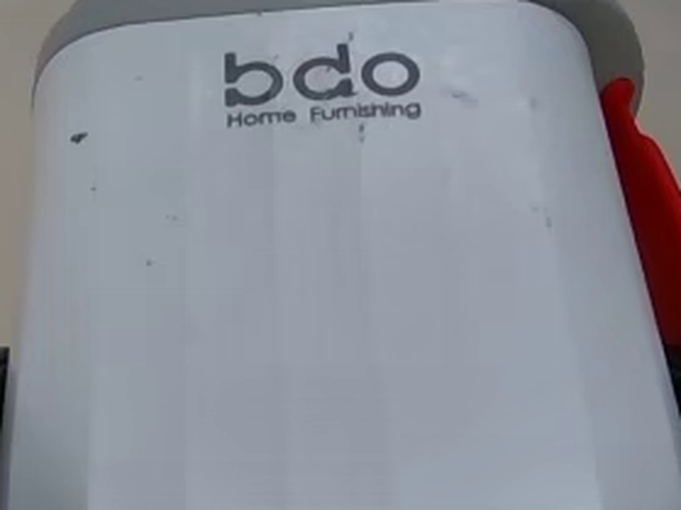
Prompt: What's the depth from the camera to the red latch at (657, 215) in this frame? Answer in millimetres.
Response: 116 millimetres.

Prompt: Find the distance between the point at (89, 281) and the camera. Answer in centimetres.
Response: 8.7 centimetres.

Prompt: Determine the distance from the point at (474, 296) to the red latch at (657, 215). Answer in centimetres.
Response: 4.0 centimetres.

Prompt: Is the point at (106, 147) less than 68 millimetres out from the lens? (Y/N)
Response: N.

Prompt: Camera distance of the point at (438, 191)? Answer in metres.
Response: 0.092 metres.

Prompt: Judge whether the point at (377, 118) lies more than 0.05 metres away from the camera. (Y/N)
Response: Y.

